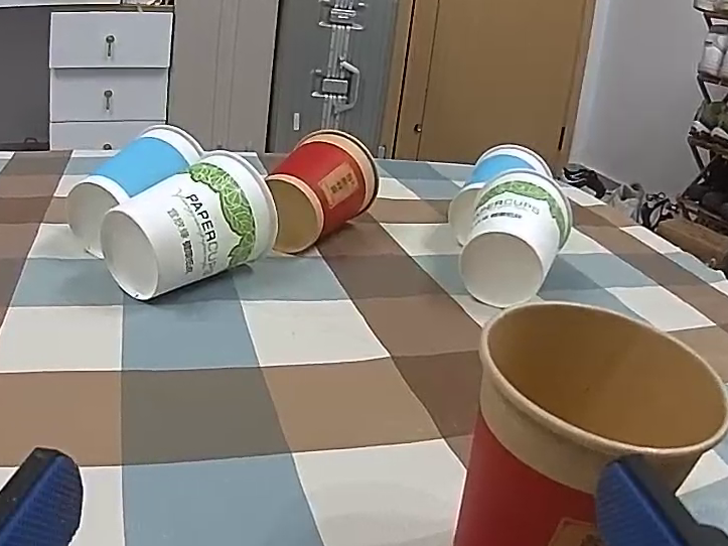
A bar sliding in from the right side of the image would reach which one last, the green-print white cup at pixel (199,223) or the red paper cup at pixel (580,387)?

The green-print white cup.

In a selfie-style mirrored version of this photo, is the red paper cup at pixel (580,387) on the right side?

No.

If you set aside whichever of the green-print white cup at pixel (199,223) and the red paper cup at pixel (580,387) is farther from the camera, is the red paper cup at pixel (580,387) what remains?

Yes.

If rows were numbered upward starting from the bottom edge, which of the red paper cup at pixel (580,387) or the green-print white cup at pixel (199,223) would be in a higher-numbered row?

The green-print white cup.

